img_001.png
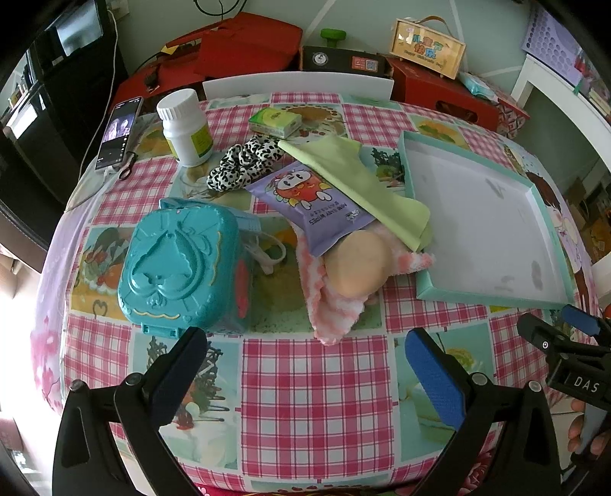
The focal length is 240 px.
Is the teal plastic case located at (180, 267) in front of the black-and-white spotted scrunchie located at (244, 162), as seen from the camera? yes
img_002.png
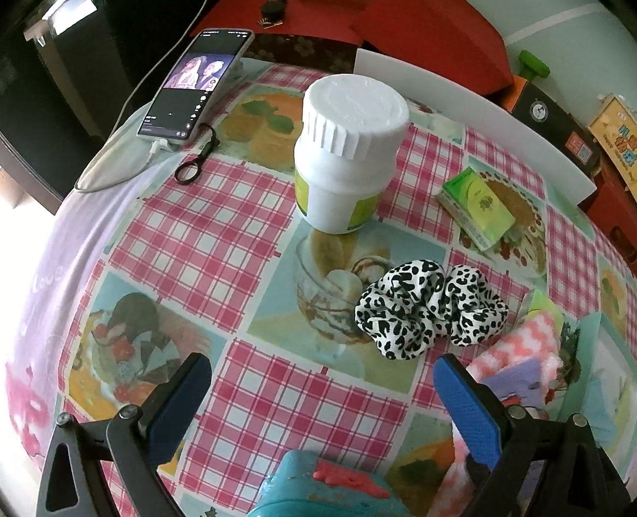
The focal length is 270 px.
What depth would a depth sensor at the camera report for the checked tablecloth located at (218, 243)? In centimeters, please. Estimated at 18.0 centimetres.
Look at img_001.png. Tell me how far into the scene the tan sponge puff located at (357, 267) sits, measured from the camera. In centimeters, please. I'd say 15.4 centimetres.
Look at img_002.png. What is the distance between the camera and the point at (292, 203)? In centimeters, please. 19.8 centimetres, roughly.
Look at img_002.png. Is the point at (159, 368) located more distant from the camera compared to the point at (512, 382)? yes
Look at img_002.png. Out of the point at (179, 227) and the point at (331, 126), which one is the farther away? The more distant is the point at (179, 227).
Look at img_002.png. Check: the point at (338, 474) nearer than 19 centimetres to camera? yes
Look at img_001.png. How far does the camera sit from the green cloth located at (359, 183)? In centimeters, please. Somewhere near 20.3 centimetres.
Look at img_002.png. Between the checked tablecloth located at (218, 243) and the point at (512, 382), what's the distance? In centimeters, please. Just about 21.4 centimetres.
